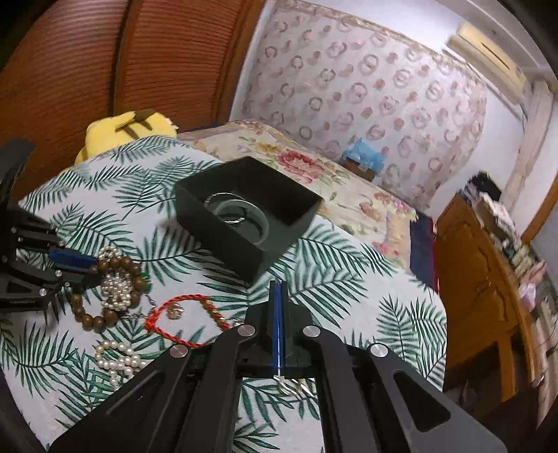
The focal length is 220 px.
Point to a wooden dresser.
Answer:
(481, 279)

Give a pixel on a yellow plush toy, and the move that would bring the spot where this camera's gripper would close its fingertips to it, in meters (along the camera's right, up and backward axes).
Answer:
[122, 132], offset (-0.504, 0.368, -0.373)

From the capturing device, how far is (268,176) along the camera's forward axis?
28.6 centimetres

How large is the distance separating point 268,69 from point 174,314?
2.319 meters

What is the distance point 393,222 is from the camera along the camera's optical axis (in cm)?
103.5

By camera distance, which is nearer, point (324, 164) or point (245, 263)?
point (245, 263)

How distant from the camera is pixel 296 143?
4.458ft

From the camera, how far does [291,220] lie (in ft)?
0.945

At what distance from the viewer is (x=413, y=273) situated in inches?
30.16

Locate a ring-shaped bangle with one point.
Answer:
(241,217)

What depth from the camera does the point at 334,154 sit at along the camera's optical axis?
6.443 ft

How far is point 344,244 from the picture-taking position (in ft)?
0.977

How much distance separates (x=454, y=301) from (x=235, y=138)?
1.722 m

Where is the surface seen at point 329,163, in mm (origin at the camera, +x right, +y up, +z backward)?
(322, 448, -1266)

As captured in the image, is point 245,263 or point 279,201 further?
point 279,201

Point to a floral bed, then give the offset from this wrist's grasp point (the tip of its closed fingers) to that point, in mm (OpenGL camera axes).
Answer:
[314,174], offset (197, 363, -990)

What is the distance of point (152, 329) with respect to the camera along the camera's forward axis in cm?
15.0

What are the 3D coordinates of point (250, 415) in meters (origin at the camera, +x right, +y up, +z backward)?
(-0.021, -0.143, -0.125)

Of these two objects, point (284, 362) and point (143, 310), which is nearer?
point (284, 362)

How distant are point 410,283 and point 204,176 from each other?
0.330 metres

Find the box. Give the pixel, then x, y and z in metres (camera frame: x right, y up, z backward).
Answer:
[244,240], at (-0.028, -0.005, -0.181)

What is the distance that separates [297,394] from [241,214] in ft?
0.708
